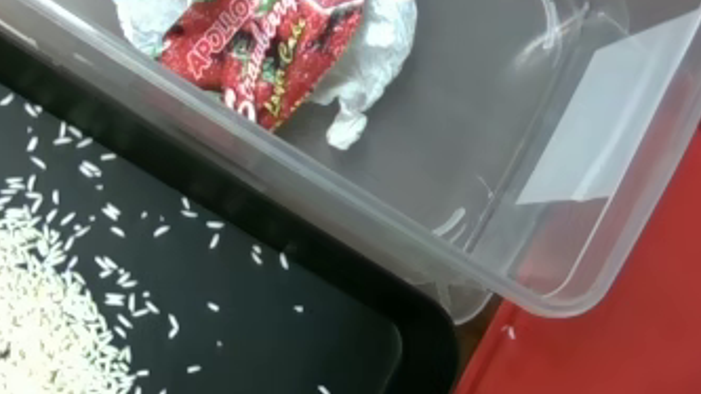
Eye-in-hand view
Checking: how far is the surface at (398,384) from my camera right now (cm)? Tell me briefly.
Answer:
Roughly 28.8 centimetres from the viewpoint.
Say which is more distant from the camera: the surface at (278,144) or the surface at (352,293). Answer in a sentence.
Answer:
I'd go with the surface at (352,293).
What's the depth to the surface at (523,173) (cm)? Answer in a sentence.
Answer:
The surface at (523,173) sits about 30.3 centimetres away.
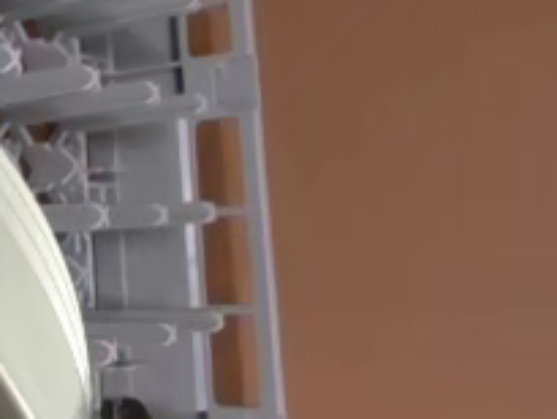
Checking: how far is the surface at (232,85) from my camera right now (cm)? Tell me briefly.
Answer:
Roughly 48.9 centimetres from the viewpoint.
Say which is more distant from the camera: the surface at (153,243) or the surface at (509,159). Answer in a sentence.
Answer:
I'd go with the surface at (509,159).
What's the depth to the surface at (493,409) (cm)? Answer in a sentence.
Answer:
The surface at (493,409) sits about 65.9 centimetres away.
